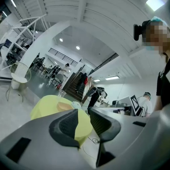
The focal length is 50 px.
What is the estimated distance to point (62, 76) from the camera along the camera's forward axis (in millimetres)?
2202

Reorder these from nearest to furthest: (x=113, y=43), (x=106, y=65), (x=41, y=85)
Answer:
(x=113, y=43) → (x=41, y=85) → (x=106, y=65)

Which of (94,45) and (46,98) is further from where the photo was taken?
(94,45)

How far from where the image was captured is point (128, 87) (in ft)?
6.348

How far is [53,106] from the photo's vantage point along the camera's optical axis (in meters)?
0.382

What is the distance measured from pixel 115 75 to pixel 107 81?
1085 mm

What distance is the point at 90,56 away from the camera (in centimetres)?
616.6

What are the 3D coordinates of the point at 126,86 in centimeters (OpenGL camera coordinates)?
(206.9, -9.1, -210.2)

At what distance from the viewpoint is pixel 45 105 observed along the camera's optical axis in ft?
1.063

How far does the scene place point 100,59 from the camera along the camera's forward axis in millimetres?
5818

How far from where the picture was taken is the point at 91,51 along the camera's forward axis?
17.464ft

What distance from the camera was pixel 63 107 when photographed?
46.9 cm

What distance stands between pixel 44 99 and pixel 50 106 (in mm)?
106

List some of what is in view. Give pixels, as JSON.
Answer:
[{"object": "white wire chair", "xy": [19, 74]}]

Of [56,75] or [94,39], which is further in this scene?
[94,39]

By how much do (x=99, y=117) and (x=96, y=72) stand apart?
421.8cm

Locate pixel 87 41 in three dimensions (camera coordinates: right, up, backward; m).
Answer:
(0.257, 4.692, -4.354)

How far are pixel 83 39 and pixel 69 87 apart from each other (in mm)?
5280
